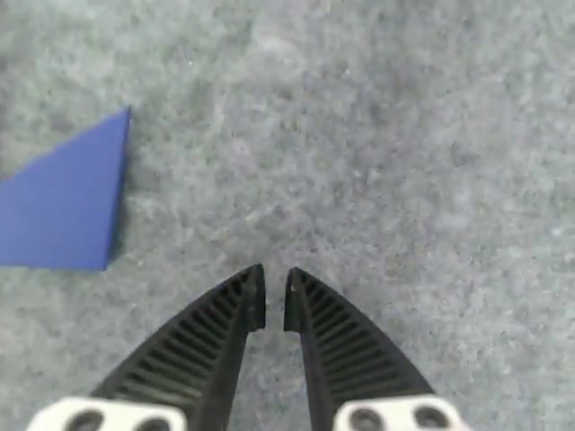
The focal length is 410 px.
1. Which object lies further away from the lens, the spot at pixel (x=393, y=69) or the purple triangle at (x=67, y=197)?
the spot at pixel (x=393, y=69)
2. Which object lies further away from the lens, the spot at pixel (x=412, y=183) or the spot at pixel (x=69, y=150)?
the spot at pixel (x=412, y=183)
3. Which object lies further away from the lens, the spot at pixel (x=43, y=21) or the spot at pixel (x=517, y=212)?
the spot at pixel (x=517, y=212)
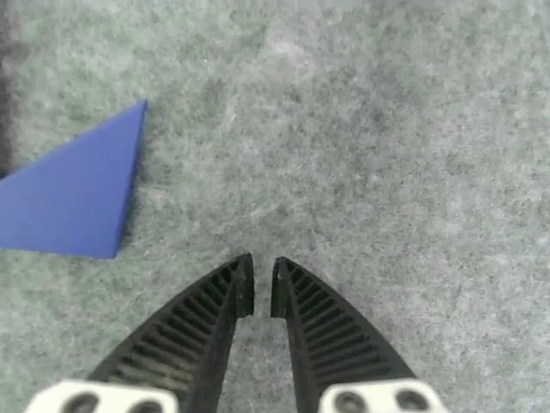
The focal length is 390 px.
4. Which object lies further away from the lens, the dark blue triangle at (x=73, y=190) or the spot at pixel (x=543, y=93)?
the spot at pixel (x=543, y=93)
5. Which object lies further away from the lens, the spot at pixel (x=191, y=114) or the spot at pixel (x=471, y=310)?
the spot at pixel (x=471, y=310)
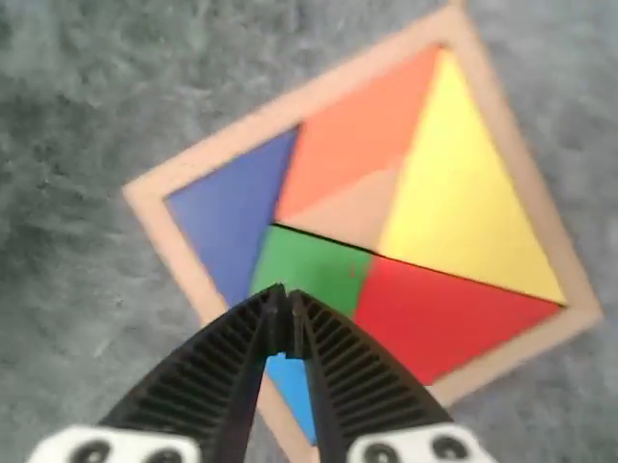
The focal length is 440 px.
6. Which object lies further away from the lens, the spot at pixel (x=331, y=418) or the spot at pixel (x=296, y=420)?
the spot at pixel (x=296, y=420)
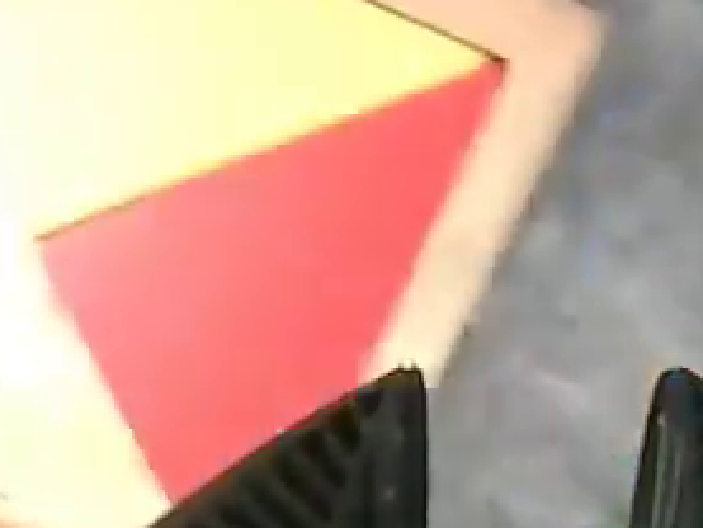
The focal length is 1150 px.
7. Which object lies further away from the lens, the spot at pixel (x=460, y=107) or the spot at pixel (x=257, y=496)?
the spot at pixel (x=460, y=107)
